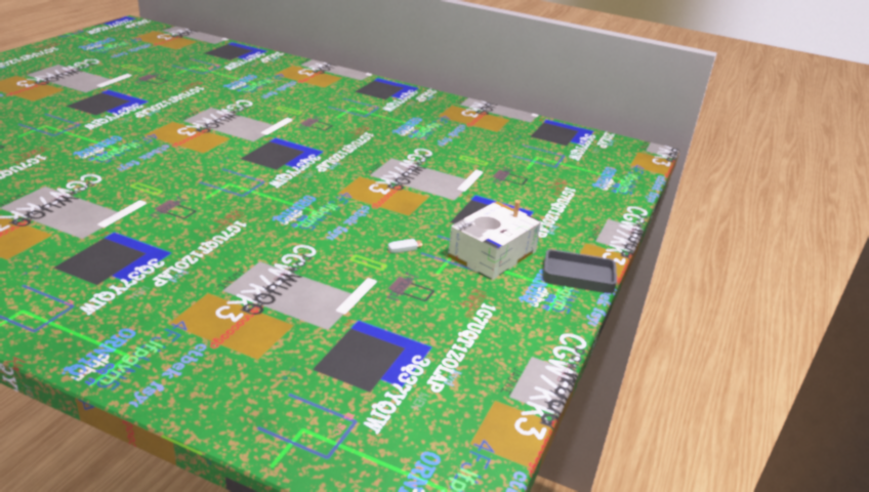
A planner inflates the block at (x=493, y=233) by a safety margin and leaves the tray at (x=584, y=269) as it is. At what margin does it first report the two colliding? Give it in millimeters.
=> 17
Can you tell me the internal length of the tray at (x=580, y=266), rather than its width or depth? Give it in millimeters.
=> 71
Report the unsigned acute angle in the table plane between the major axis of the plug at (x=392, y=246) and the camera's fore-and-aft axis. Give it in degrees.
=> 64
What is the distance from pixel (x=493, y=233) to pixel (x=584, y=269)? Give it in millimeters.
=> 111
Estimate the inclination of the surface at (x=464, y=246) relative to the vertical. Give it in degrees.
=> 0
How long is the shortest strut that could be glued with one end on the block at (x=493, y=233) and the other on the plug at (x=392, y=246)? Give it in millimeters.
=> 31
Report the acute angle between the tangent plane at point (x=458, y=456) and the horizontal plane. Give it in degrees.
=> 0
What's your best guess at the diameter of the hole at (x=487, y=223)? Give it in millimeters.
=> 30
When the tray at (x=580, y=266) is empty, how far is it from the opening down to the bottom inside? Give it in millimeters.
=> 10
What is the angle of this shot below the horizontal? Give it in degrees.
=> 32
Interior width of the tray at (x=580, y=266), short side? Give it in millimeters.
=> 45
